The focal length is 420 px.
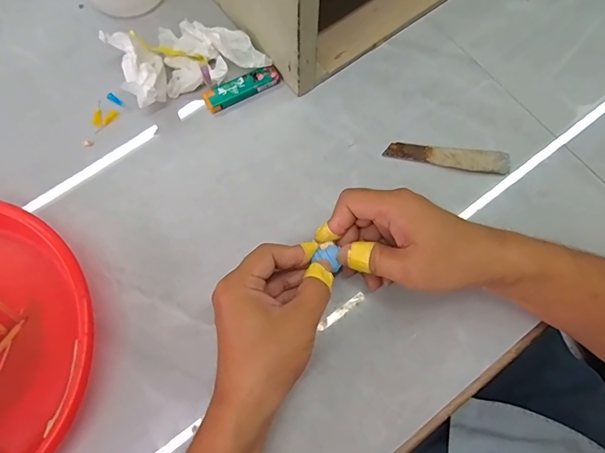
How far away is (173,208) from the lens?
0.39 metres

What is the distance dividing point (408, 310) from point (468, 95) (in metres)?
0.23

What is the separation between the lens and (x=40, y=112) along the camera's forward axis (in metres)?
0.42

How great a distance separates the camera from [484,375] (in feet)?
1.17

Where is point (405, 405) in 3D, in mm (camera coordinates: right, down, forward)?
(85, 148, 347)

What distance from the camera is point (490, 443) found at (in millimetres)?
473

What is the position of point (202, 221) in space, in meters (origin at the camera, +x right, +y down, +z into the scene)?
(-0.093, -0.005, 0.391)

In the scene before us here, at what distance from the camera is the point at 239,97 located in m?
0.42

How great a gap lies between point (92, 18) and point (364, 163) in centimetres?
33.4

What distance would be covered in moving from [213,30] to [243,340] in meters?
0.31

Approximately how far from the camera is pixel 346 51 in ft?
1.44

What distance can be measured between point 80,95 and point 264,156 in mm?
201

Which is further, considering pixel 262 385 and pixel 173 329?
pixel 173 329

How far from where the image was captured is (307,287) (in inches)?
12.21

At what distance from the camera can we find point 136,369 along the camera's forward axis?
35.1 centimetres

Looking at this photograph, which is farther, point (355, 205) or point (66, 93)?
point (66, 93)

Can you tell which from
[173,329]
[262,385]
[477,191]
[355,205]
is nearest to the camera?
[262,385]

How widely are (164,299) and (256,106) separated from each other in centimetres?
20.9

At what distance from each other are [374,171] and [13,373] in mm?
358

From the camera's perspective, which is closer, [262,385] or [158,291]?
[262,385]

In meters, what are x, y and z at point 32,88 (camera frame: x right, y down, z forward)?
(-0.278, -0.142, 0.433)

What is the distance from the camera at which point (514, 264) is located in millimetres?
305

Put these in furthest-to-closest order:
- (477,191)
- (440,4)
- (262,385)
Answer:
(440,4), (477,191), (262,385)
